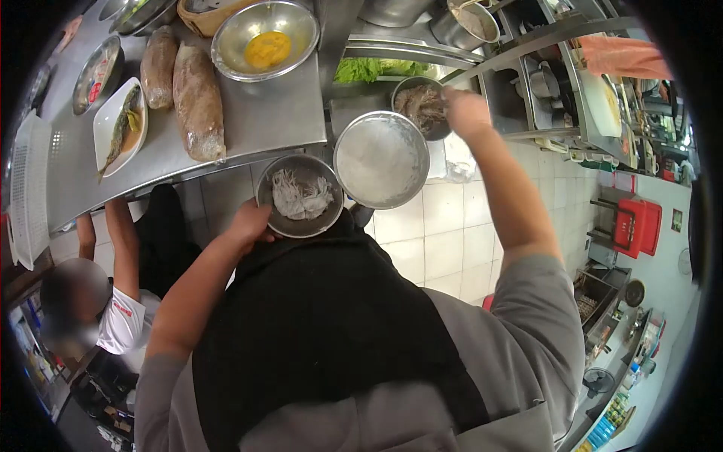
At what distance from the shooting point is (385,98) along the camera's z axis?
53.0 cm

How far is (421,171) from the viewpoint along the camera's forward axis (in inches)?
18.70

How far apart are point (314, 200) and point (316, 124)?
18.1cm

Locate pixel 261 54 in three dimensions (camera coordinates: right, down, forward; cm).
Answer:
(-14.2, -27.3, 25.9)

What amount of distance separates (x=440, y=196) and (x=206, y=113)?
1.27 m

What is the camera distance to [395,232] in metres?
1.27

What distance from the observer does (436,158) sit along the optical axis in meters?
0.58

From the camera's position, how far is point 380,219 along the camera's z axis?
122.4 centimetres

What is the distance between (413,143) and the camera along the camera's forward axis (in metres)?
0.48

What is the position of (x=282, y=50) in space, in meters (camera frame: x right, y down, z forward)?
(-0.111, -0.282, 0.266)

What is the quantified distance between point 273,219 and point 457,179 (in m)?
0.72

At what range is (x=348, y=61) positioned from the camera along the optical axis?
1.301 feet

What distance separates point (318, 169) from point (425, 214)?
92.0cm

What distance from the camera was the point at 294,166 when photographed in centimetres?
47.9

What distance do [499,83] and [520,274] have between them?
55.53 inches

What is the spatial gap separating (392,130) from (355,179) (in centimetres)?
15.0

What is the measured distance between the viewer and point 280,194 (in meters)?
0.47

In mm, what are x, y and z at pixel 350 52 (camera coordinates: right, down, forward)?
(-6, -319, 322)
